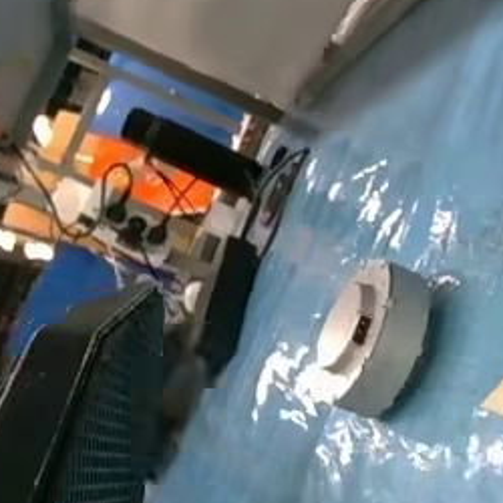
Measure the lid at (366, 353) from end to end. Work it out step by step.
Physical span ≈ 8.2 cm
Edge pixels: (346, 410), (399, 266)
Apparent span = √((399 - 346)² + (410 - 266)²) = 153 px
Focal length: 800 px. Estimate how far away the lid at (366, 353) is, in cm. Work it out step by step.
Distance = focal length · physical span / apparent span = 800 · 8.2 / 153 = 42.9 cm
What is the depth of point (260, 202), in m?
1.10
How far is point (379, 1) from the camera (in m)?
0.89
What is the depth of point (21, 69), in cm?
97.5
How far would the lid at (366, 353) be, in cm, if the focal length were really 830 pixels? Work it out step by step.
Distance = focal length · physical span / apparent span = 830 · 8.2 / 153 = 44.5 cm
